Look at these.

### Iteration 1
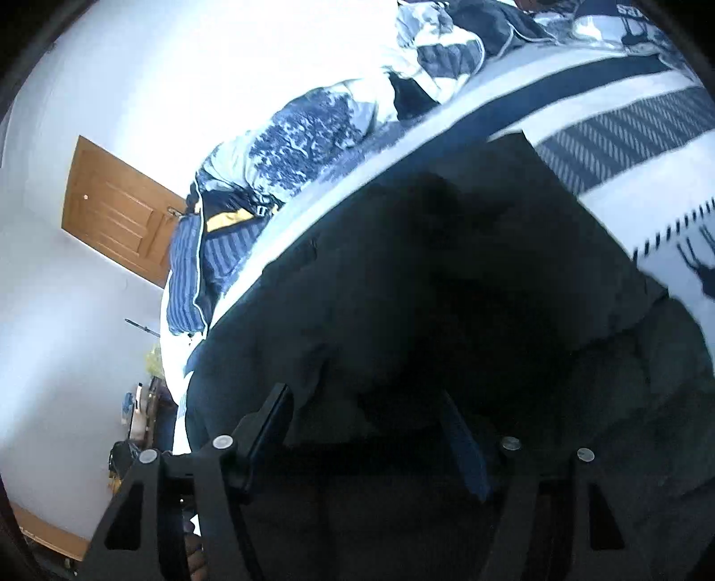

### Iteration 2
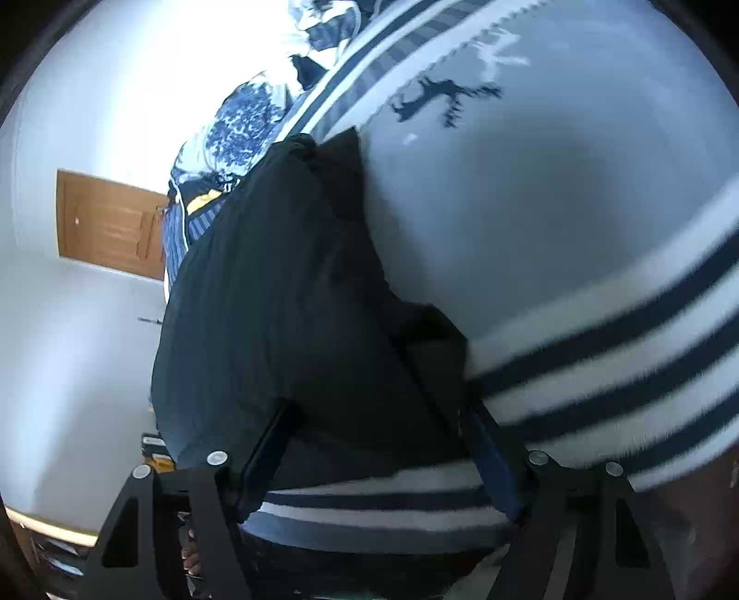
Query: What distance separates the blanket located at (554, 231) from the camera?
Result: 0.095 meters
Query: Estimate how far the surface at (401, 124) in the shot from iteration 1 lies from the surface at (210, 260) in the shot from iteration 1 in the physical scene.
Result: 0.672 meters
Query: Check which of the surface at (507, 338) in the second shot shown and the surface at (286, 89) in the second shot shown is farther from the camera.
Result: the surface at (286, 89) in the second shot shown
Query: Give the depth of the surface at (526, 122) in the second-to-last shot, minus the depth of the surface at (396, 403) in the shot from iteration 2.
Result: 0.112 meters
